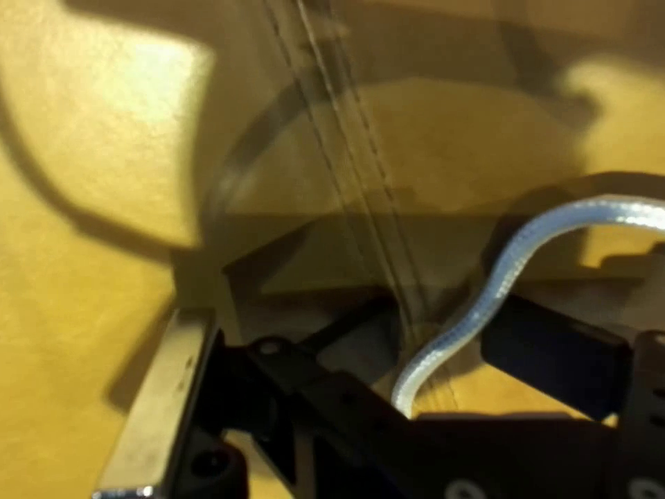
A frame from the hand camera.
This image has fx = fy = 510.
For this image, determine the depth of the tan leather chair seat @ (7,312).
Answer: approx. 13.4 centimeters
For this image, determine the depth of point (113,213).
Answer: approx. 12.4 centimeters
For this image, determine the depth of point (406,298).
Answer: approx. 14.2 centimeters
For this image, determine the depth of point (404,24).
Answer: approx. 10.7 centimeters
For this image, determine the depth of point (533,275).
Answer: approx. 14.2 centimeters
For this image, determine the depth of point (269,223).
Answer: approx. 12.8 centimeters
